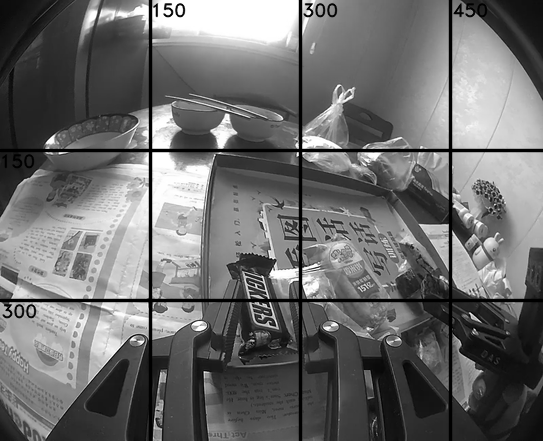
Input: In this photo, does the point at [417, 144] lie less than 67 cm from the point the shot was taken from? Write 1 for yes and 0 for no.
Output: 0
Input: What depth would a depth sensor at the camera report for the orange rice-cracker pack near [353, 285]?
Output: 15.7 cm.
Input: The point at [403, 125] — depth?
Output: 96.3 cm.
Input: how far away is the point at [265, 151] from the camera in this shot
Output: 38.6 cm.
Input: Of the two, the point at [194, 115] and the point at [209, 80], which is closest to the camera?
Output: The point at [194, 115].
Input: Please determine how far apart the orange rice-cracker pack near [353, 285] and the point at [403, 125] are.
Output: 131.1 cm.
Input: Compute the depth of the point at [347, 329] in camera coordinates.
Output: 7.3 cm.
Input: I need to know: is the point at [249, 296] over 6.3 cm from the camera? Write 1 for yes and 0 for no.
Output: 1
